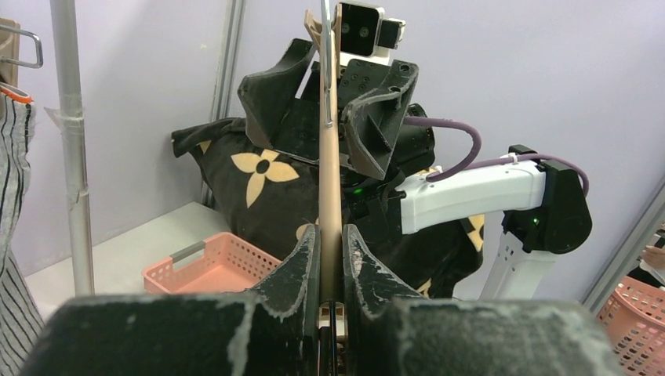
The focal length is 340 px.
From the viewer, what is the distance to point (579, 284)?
0.772 meters

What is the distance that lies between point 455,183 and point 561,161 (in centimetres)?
13.4

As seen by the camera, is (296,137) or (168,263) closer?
(296,137)

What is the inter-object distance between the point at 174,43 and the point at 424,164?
0.646m

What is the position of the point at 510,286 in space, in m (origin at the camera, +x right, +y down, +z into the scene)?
(0.244, 0.137, 0.474)

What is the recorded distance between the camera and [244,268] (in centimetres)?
74.1

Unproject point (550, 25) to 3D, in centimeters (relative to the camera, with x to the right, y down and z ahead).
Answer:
(40.9, -31.5, 64.4)

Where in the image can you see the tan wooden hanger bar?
(330, 180)

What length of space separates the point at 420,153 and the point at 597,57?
0.529 m

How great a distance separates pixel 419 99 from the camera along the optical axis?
76.7cm

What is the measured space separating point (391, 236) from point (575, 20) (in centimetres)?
58.6

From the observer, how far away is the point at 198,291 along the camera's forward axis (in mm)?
672

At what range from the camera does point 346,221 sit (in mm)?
371

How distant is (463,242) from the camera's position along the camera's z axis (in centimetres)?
65.4

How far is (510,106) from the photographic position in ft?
2.327

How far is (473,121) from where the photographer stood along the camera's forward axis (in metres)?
0.742

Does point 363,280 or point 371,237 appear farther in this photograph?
point 371,237

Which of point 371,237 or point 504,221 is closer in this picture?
point 371,237
